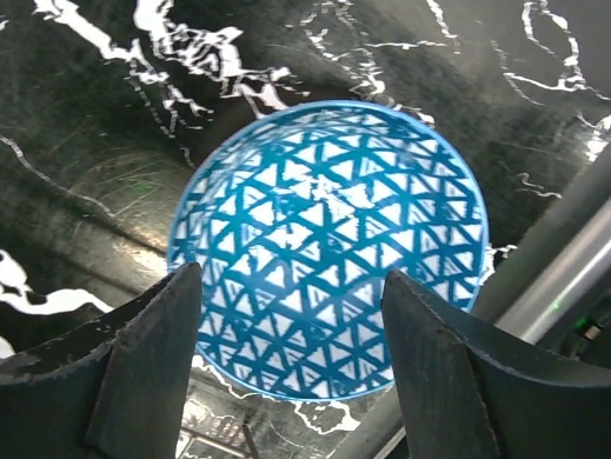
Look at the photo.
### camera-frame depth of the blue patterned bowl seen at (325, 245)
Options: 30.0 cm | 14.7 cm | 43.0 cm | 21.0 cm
21.0 cm

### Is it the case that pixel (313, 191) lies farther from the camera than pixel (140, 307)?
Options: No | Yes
Yes

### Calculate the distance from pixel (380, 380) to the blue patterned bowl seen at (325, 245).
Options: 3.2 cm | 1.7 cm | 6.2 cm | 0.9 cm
6.2 cm

